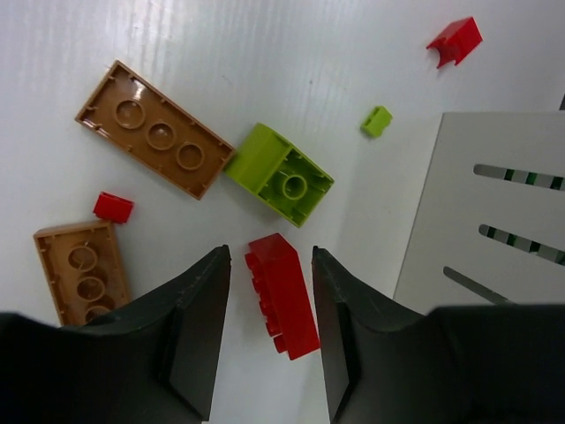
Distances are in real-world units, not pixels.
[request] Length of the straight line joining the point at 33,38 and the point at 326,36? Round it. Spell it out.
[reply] Five inches.
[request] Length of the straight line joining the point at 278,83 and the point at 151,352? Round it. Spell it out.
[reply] Six inches.
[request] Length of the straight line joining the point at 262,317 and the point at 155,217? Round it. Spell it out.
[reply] Four inches.
